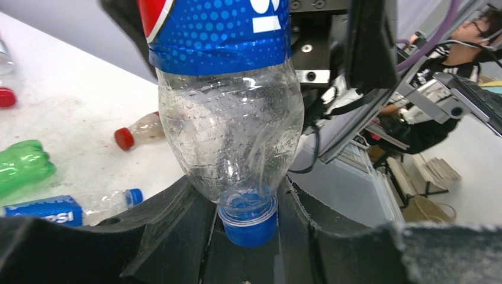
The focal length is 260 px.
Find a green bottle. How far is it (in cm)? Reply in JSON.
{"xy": [26, 167], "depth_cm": 34.4}
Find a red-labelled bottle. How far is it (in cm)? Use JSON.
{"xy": [145, 131], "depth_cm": 50.7}
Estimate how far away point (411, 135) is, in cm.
129.9
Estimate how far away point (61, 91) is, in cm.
52.6
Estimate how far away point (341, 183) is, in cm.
77.3
